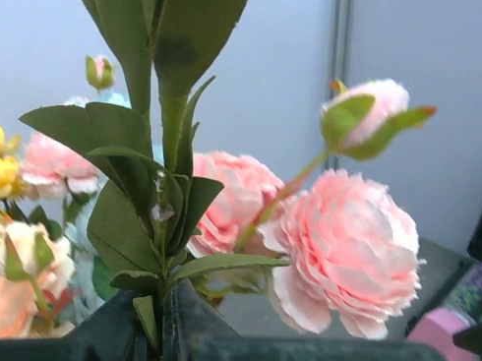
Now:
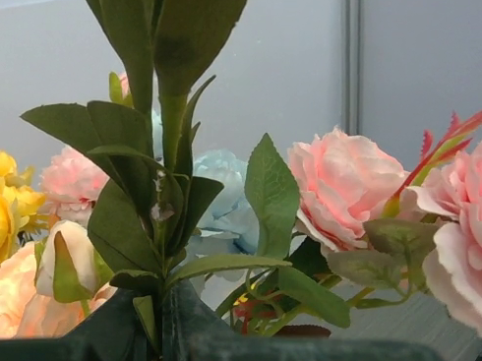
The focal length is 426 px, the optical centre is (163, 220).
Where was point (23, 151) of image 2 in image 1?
[11, 113]
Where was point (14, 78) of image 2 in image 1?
[2, 43]
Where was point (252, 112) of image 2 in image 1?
[234, 79]
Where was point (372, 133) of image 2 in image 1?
hidden
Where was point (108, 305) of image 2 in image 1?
on the gripper
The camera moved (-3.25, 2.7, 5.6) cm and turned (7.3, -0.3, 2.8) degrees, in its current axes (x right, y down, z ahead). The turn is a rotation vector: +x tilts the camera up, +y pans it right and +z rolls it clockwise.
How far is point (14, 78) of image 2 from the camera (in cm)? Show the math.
Match in image 1: (2, 43)
Lens distortion: small
Corrected for the turn = (2, 43) rotated by (-7.3, 0.3, -2.8) degrees = (4, 112)
Disparity in y = 112 - 78 = 34 px
Pixels from centre = 112 - 220 = -108 px
Depth = (focal length × move down - pixels from centre × move ahead) / disparity = (426 × 2.7 - (-108) × 5.6) / 34 = (1150.2 - (-604.8)) / 34 = 1755 / 34 = 51.6 cm
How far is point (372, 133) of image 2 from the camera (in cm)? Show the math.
Match in image 1: hidden, so can't triangulate
Depth ≈ 88.3 cm
